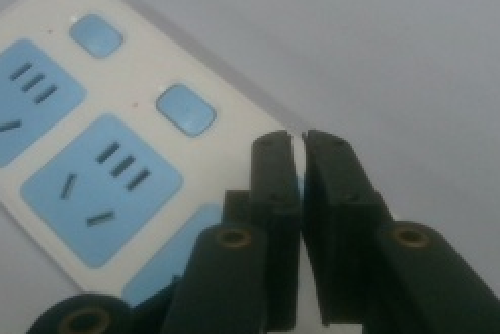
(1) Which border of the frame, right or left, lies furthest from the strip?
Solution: Right
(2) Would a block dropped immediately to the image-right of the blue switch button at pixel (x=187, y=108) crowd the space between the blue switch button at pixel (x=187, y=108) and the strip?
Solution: No
